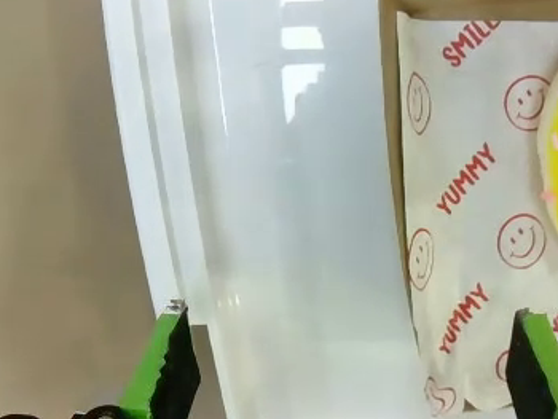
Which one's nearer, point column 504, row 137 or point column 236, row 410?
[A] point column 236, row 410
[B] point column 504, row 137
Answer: [B]
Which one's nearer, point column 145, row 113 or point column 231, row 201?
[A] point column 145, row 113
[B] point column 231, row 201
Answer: [A]
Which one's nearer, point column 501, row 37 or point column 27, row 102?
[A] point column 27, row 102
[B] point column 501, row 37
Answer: [B]
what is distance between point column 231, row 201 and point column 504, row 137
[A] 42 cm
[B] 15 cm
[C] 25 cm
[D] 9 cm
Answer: [D]
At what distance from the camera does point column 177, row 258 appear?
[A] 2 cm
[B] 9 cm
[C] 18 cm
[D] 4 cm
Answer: [C]
